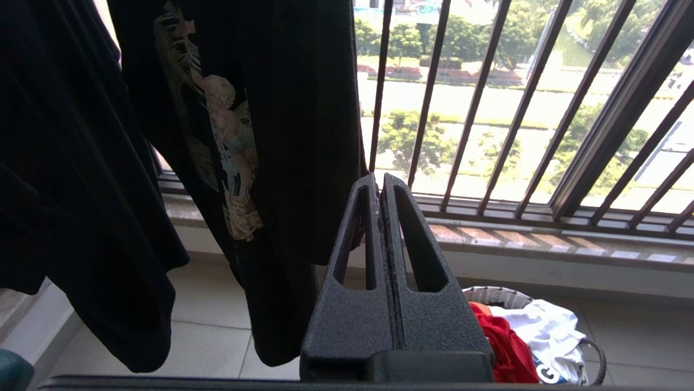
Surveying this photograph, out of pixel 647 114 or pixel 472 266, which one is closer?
pixel 647 114

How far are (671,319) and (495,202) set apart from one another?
797 millimetres

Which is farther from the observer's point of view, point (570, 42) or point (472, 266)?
point (472, 266)

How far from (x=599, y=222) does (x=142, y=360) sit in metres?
1.347

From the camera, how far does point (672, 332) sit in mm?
1234

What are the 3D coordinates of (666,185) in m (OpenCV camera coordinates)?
(0.973, -0.042, 1.047)

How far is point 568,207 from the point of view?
1.159m

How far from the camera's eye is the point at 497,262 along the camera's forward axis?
1216 millimetres

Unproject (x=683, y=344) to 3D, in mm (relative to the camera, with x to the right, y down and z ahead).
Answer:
(1180, 503, 1205)

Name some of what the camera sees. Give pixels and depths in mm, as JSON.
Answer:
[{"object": "laundry basket", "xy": [495, 296], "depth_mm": 978}, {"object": "bunched red garment", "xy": [504, 347], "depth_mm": 749}]

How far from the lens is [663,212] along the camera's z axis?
46.25 inches

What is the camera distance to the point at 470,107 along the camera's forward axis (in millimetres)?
936

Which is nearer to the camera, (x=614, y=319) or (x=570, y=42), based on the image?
(x=570, y=42)

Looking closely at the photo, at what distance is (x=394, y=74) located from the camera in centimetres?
91.1

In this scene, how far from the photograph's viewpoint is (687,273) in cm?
115.6

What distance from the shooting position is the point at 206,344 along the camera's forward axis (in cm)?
119.4

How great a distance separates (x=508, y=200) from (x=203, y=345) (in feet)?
3.781

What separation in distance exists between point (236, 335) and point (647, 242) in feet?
4.711
